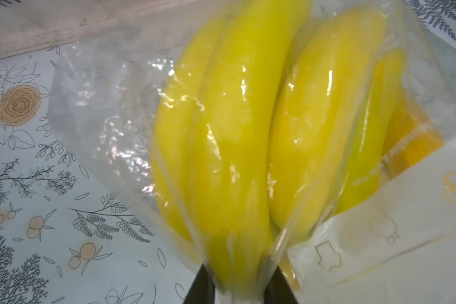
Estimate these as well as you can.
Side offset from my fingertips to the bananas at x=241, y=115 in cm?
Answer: 0.2 right
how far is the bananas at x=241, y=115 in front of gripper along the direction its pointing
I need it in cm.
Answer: 0.9
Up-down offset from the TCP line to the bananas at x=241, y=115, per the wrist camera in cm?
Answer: 6.1 up
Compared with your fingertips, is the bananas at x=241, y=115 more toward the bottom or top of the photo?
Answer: top
